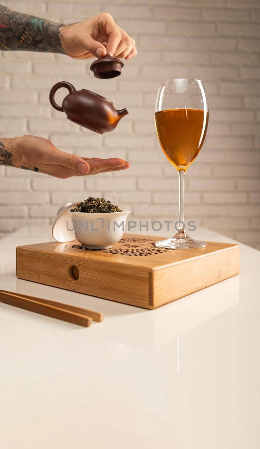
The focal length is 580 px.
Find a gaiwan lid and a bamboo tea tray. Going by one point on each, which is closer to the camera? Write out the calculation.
Gaiwan lid: pixel (64, 224), depth ~ 78.1 cm
Bamboo tea tray: pixel (128, 269), depth ~ 62.8 cm
Comparison: 62.8 < 78.1
Closer: bamboo tea tray
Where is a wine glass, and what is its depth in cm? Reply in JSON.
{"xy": [181, 139], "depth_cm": 75.5}
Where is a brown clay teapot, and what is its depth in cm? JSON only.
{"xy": [87, 108], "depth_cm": 78.5}
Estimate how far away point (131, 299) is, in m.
0.632
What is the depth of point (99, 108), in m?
0.784
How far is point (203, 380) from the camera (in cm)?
49.0
